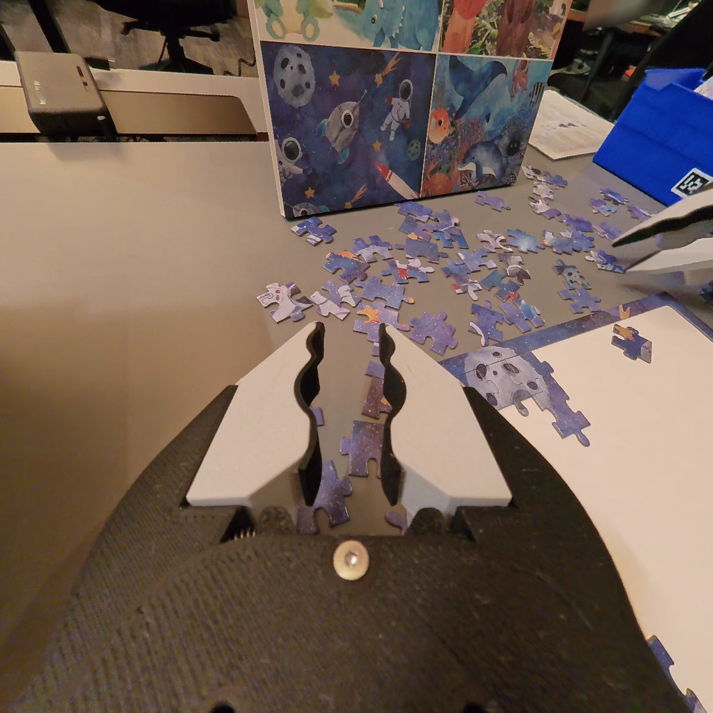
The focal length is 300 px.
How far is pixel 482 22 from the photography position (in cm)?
25.3

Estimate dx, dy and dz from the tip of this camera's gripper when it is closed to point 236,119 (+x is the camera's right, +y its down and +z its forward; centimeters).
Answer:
(-14.1, -26.5, 19.9)

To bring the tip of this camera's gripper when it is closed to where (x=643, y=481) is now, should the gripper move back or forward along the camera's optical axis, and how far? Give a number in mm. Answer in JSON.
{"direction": "forward", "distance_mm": 36}

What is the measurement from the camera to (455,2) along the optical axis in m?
0.23

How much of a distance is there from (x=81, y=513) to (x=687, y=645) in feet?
0.97

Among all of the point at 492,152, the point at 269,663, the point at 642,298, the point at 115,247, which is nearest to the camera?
the point at 269,663

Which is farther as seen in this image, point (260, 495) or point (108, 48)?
point (108, 48)

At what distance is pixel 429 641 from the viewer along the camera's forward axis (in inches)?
1.65

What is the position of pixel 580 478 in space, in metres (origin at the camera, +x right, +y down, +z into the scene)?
(0.137, 0.074, 0.183)

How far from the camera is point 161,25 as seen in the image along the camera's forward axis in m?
1.39

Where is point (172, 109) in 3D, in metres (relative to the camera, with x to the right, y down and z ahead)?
(-0.210, -0.281, 0.340)

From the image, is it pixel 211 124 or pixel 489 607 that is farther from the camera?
pixel 211 124

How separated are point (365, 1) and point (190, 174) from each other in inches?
7.61

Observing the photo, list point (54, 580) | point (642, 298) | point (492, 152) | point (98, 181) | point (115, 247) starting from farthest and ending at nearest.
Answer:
point (492, 152)
point (642, 298)
point (98, 181)
point (115, 247)
point (54, 580)

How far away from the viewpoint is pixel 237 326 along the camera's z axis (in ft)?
0.66

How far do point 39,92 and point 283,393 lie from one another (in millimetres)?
407

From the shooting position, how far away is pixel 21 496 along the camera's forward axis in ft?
0.44

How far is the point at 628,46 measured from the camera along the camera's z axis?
1.71 metres

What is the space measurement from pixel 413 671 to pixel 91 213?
0.33 meters

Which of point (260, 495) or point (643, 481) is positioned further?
point (643, 481)

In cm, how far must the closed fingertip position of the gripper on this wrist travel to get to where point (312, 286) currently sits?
9.5

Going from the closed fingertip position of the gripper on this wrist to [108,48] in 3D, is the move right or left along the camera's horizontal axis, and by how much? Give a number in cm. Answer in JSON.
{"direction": "left", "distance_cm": 165.9}

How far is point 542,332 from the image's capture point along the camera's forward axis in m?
0.24

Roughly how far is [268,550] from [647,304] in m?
0.39

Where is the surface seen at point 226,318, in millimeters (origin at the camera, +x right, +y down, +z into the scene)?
(-88, -26, 203)

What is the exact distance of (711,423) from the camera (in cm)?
22.2

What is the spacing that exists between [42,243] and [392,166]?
28.5 centimetres
